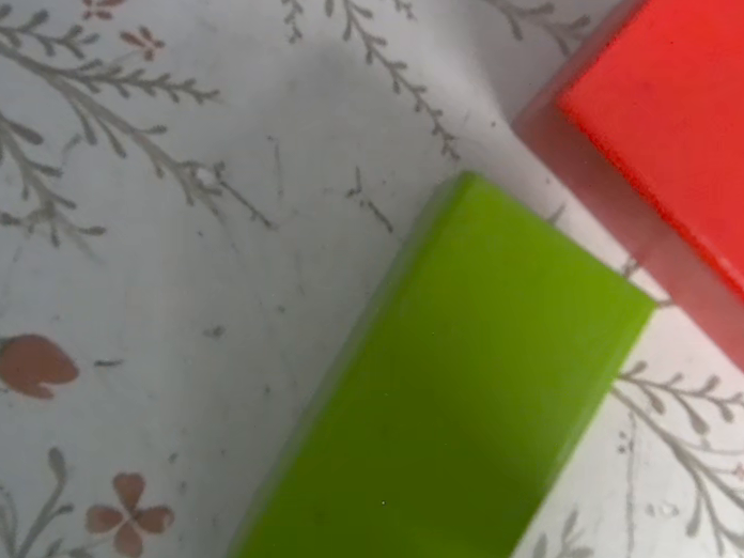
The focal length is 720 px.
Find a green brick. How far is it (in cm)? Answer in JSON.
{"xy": [480, 361], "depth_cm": 8.8}
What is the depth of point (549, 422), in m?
0.088
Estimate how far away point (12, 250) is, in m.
0.110
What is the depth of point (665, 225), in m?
0.093
